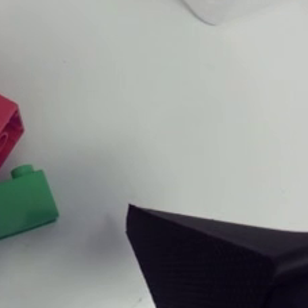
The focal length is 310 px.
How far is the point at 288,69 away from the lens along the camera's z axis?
0.21 metres

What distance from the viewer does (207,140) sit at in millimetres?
169

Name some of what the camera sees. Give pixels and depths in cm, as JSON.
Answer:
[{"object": "dark green brick", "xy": [13, 204], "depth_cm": 10.4}]

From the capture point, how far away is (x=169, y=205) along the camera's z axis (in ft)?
0.50

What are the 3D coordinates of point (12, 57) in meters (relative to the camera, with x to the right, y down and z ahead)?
(-0.074, -0.053, 0.146)

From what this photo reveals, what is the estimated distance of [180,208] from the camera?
154mm

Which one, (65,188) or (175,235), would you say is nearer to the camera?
(175,235)

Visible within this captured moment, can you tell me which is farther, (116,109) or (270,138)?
(270,138)

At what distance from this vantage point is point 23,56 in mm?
149

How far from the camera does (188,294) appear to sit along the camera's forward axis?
76mm

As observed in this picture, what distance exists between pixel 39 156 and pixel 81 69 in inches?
2.06

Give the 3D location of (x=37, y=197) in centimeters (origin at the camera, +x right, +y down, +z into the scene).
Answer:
(-4.3, 1.7, 10.8)

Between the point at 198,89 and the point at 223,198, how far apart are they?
62 mm

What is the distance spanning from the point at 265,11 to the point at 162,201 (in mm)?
175

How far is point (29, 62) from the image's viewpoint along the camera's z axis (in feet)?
0.49

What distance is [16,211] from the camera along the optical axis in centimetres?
10.4

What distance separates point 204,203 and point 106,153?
0.190ft

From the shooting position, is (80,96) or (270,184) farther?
(270,184)
